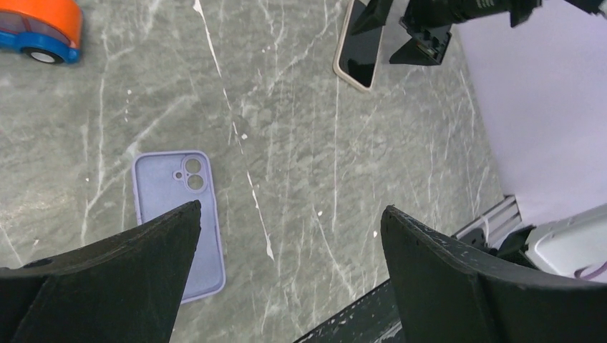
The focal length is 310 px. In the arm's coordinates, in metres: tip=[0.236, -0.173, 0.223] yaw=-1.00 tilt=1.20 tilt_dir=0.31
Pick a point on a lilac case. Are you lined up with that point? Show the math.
Lilac case: at (163, 192)
Where the gripper would land if it went straight down: (184, 228)
Error right in the image ≈ -0.026 m
Error up in the image ≈ 0.034 m
Image right, in the arm's axes = (cos(yaw), sin(yaw)) = (cos(-1.00), sin(-1.00)) = (0.540, -0.841)
Image up, in the arm's axes = (-sin(yaw), cos(yaw)) = (0.841, 0.540)
Move = error right × image right + error up × image up = -0.026 × (0.540, -0.841) + 0.034 × (0.841, 0.540) = (0.015, 0.040) m
Target = tip + move = (0.236, -0.173) + (0.015, 0.040) = (0.251, -0.133) m
Length of the move = √(0.015² + 0.040²) = 0.043 m
Lined up (within 0.02 m)? 0.043 ≥ 0.02, so no
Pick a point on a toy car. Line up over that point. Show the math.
Toy car: at (41, 23)
Where the gripper would land if it went straight down: (184, 228)
Error right in the image ≈ -0.135 m
Error up in the image ≈ 0.150 m
Image right, in the arm's axes = (cos(yaw), sin(yaw)) = (cos(-1.00), sin(-1.00)) = (0.540, -0.841)
Image up, in the arm's axes = (-sin(yaw), cos(yaw)) = (0.841, 0.540)
Move = error right × image right + error up × image up = -0.135 × (0.540, -0.841) + 0.150 × (0.841, 0.540) = (0.053, 0.195) m
Target = tip + move = (0.236, -0.173) + (0.053, 0.195) = (0.289, 0.022) m
Length of the move = √(0.053² + 0.195²) = 0.202 m
Lined up already (within 0.02 m)? 0.202 ≥ 0.02, so no
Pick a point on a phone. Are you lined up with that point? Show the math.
Phone: at (355, 62)
Where the gripper would land if it went straight down: (184, 228)
Error right in the image ≈ 0.227 m
Error up in the image ≈ 0.265 m
Image right, in the arm's axes = (cos(yaw), sin(yaw)) = (cos(-1.00), sin(-1.00)) = (0.540, -0.841)
Image up, in the arm's axes = (-sin(yaw), cos(yaw)) = (0.841, 0.540)
Move = error right × image right + error up × image up = 0.227 × (0.540, -0.841) + 0.265 × (0.841, 0.540) = (0.345, -0.048) m
Target = tip + move = (0.236, -0.173) + (0.345, -0.048) = (0.581, -0.221) m
Length of the move = √(0.345² + (-0.048)²) = 0.348 m
Lined up (within 0.02 m)? 0.348 ≥ 0.02, so no
